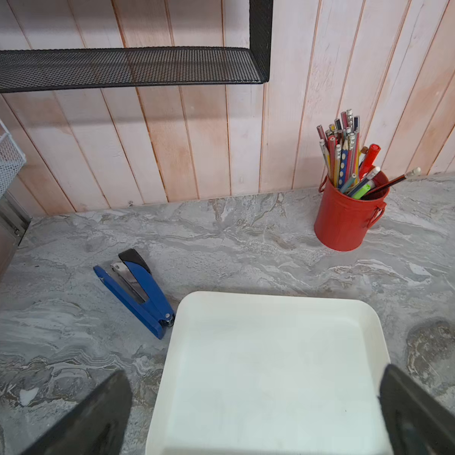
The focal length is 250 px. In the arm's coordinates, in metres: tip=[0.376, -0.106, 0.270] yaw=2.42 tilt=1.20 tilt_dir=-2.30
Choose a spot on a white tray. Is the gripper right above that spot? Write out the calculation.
White tray: at (273, 372)
Where the gripper would land: (252, 443)
Error right in the image ≈ 0.025 m
Error up in the image ≈ 0.066 m
Image right, in the arm's axes = (cos(yaw), sin(yaw)) = (cos(2.42), sin(2.42)) = (-0.751, 0.661)
Image up, in the arm's axes = (-sin(yaw), cos(yaw)) = (-0.661, -0.751)
Move = error right · image right + error up · image up = 0.025 · (-0.751, 0.661) + 0.066 · (-0.661, -0.751) = (-0.062, -0.033) m
New position = tip + move = (0.376, -0.106) + (-0.062, -0.033) = (0.314, -0.139) m
Distance to move = √((-0.062)² + (-0.033)²) = 0.070 m
Lined up (within 0.02 m)? 0.070 ≥ 0.02, so no
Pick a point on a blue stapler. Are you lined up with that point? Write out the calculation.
Blue stapler: at (154, 311)
Where the gripper would land: (252, 443)
Error right in the image ≈ -0.135 m
Error up in the image ≈ 0.131 m
Image right, in the arm's axes = (cos(yaw), sin(yaw)) = (cos(2.42), sin(2.42)) = (-0.751, 0.661)
Image up, in the arm's axes = (-sin(yaw), cos(yaw)) = (-0.661, -0.751)
Move = error right · image right + error up · image up = -0.135 · (-0.751, 0.661) + 0.131 · (-0.661, -0.751) = (0.015, -0.188) m
New position = tip + move = (0.376, -0.106) + (0.015, -0.188) = (0.391, -0.294) m
Distance to move = √(0.015² + (-0.188)²) = 0.189 m
Lined up (within 0.02 m)? 0.189 ≥ 0.02, so no
